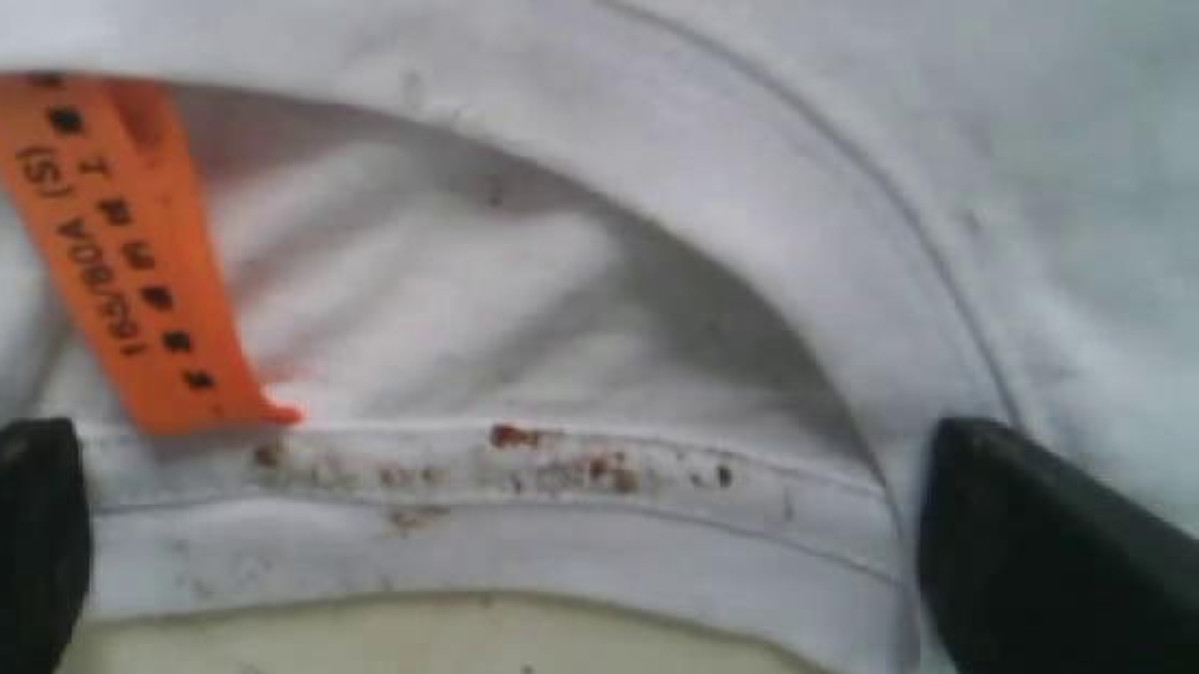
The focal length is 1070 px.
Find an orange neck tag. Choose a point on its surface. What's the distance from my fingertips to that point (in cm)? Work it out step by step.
Where the fingertips would meet: pixel (513, 498), depth ≈ 12.0 cm
Orange neck tag: pixel (122, 251), depth ≈ 10.4 cm
Ahead = object depth - fingertip depth = 10.4 - 12.0 = -1.6 cm
Right of the fingertips ≈ -3.8 cm
Down from the fingertips ≈ -2.8 cm
Straight-line distance = sqrt(ahead^2 + right^2 + down^2) = sqrt((-1.6)^2 + (-3.8)^2 + (-2.8)^2) = 5.0 cm
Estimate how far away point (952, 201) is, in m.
0.114
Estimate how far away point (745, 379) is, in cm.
11.9
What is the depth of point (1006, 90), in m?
0.111
